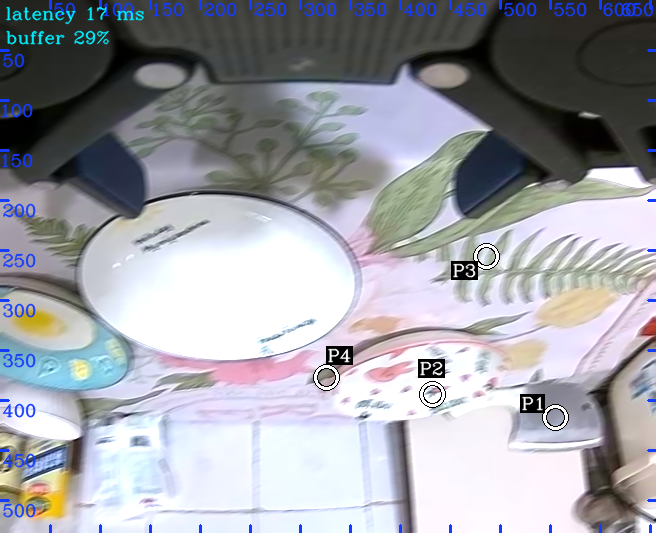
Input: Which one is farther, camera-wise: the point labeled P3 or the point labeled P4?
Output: the point labeled P4
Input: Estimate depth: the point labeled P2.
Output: 56.7 cm
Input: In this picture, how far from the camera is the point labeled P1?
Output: 59.6 cm
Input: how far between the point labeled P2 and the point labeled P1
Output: 19.7 cm
